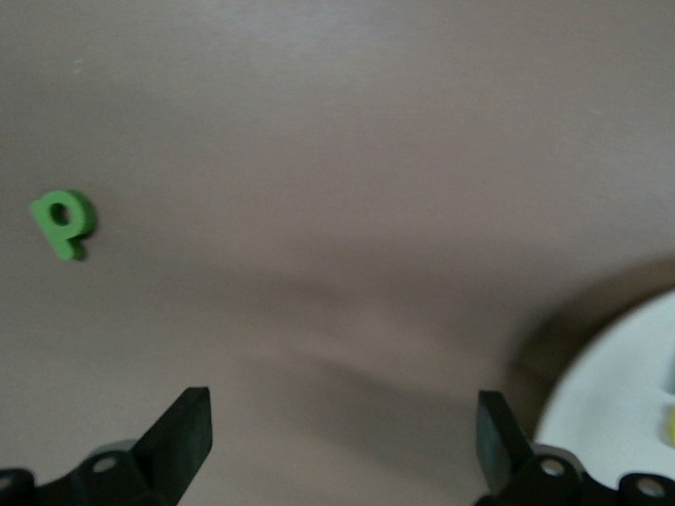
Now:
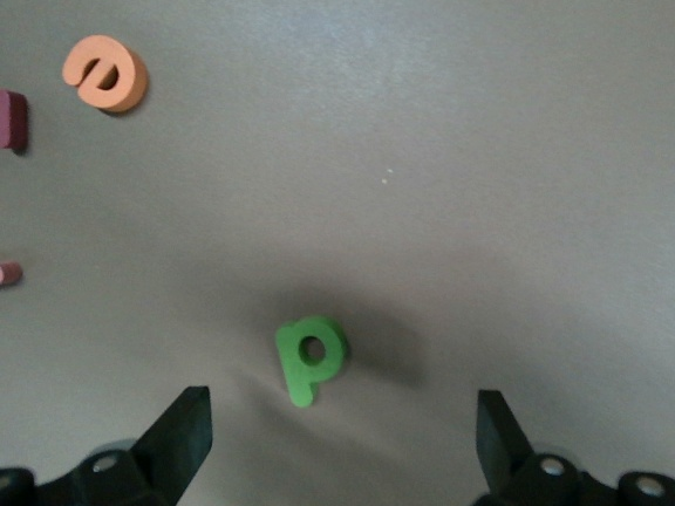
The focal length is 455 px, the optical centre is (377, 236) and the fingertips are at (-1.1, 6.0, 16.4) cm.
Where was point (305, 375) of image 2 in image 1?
[60, 234]
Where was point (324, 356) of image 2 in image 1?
[70, 215]
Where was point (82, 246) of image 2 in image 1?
out of view
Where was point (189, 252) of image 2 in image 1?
out of view
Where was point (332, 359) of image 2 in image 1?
[77, 216]
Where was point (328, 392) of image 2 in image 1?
[95, 250]
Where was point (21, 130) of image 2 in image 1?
out of view
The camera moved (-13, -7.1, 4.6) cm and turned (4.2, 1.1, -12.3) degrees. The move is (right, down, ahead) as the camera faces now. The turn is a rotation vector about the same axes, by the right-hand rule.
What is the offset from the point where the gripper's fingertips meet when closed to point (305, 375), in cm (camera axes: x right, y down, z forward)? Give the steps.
Match in image 1: (60, 234)
Lens distortion: small
Without the rotation = (60, 234) rotated by (-4.2, -1.1, 12.3) degrees = (52, 198)
Shift in x = 52 - 305 = -253 px
Pixels from centre = 52 - 377 = -325 px
Depth = (focal length · move right - pixels from centre · move ahead) / shift = (455 · (-13) - (-325) · 4.6) / (-253) = (-5915 - (-1495)) / (-253) = -4420 / (-253) = 17.5 cm
Right of the camera = (x - centre x) · depth / focal length = (305 - 377) · 17.5 / 455 = -2.8 cm
Down from the camera = (y - centre y) · depth / focal length = (375 - 236) · 17.5 / 455 = 5.3 cm
Offset = (right, down, depth) - fingertips = (-2.8, 5.3, 17.5) - (-1.1, 6.0, 16.4) = (-1.7, -0.7, 1.1) cm
Would closing now pinch that exact spot? maybe
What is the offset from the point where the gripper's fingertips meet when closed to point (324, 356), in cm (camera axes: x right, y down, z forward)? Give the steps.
Match in image 1: (70, 215)
Lens distortion: small
Without the rotation = (70, 215) rotated by (-4.2, -1.1, 12.3) degrees = (67, 182)
Shift in x = 67 - 324 = -257 px
Pixels from centre = 67 - 377 = -310 px
Depth = (focal length · move right - pixels from centre · move ahead) / shift = (455 · (-13) - (-310) · 4.6) / (-257) = (-5915 - (-1426)) / (-257) = -4489 / (-257) = 17.5 cm
Right of the camera = (x - centre x) · depth / focal length = (324 - 377) · 17.5 / 455 = -2.0 cm
Down from the camera = (y - centre y) · depth / focal length = (356 - 236) · 17.5 / 455 = 4.6 cm
Offset = (right, down, depth) - fingertips = (-2.0, 4.6, 17.5) - (-1.1, 6.0, 16.4) = (-0.9, -1.4, 1.1) cm
Would closing now pinch that exact spot? maybe
